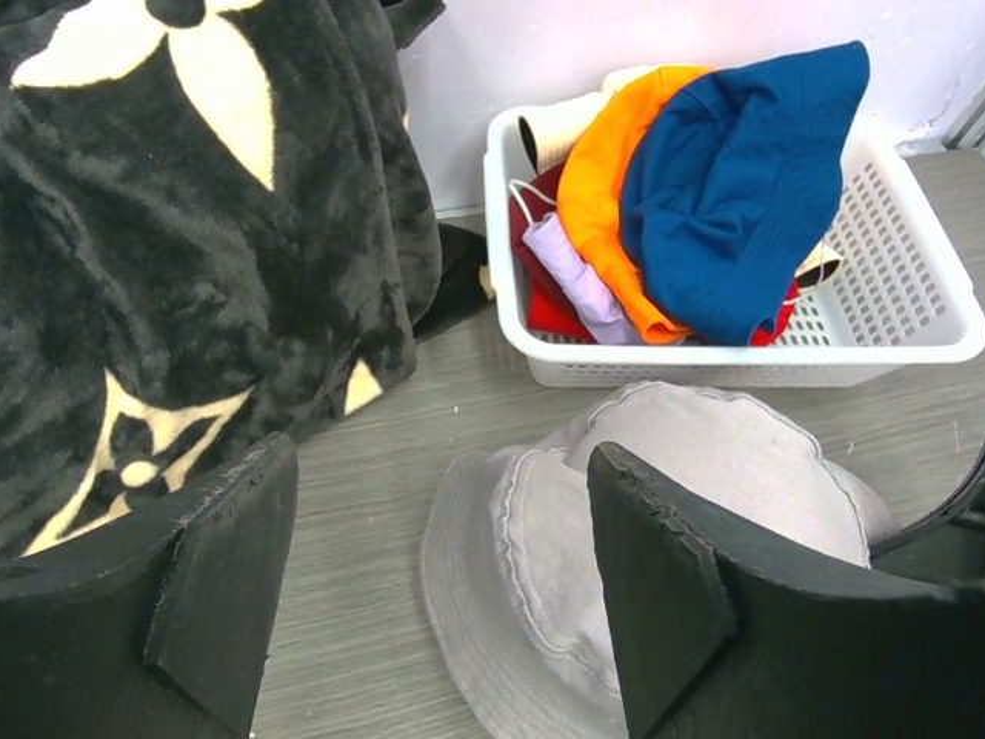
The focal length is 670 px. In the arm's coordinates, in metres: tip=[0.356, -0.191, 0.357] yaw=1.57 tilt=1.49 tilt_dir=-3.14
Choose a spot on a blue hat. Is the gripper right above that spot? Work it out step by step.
Blue hat: pixel (733, 185)
Where the gripper would land: (428, 707)
Offset right in the image ≈ 0.224 m
Offset up in the image ≈ 0.337 m
Image right, in the arm's axes = (cos(yaw), sin(yaw)) = (cos(1.57), sin(1.57)) = (0.001, 1.000)
Image up, in the arm's axes = (-sin(yaw), cos(yaw)) = (-1.000, 0.001)
Move = offset right · image right + offset up · image up = 0.224 · (0.001, 1.000) + 0.337 · (-1.000, 0.001) = (-0.337, 0.224) m
Goal = tip + move = (0.356, -0.191) + (-0.337, 0.224) = (0.019, 0.033) m
Length of the move = √((-0.337)² + 0.224²) = 0.405 m
Lined up (within 0.02 m)? 0.405 ≥ 0.02, so no
